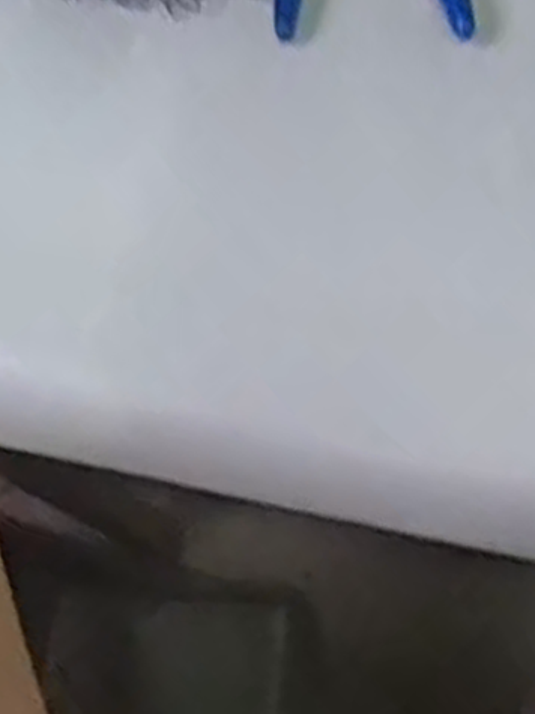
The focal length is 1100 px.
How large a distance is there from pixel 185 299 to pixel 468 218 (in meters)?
0.102

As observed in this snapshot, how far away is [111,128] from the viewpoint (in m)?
0.407

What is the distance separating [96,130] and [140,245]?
4.7cm

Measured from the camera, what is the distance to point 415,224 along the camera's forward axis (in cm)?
38.7

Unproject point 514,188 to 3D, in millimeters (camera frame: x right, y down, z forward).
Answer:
(87, -59, 389)

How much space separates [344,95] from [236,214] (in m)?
0.058

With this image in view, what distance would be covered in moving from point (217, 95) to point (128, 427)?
122 millimetres

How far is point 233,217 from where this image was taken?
0.393 metres

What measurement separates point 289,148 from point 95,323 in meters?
0.091

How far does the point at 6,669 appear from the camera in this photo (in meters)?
0.530

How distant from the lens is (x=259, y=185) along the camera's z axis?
39.4cm

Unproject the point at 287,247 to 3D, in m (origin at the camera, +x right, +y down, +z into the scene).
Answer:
(0.008, -0.037, 0.389)

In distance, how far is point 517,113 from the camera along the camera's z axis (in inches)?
15.67

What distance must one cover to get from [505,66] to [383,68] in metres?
0.044

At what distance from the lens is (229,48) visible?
41.1cm

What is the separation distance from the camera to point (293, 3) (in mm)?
410

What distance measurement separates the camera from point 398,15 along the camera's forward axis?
15.98 inches

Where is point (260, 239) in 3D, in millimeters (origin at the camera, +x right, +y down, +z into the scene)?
(-2, -40, 390)
